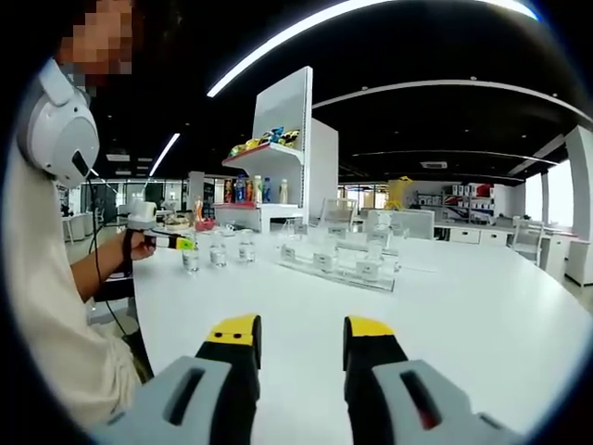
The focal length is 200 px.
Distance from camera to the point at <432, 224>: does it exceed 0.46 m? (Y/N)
Y
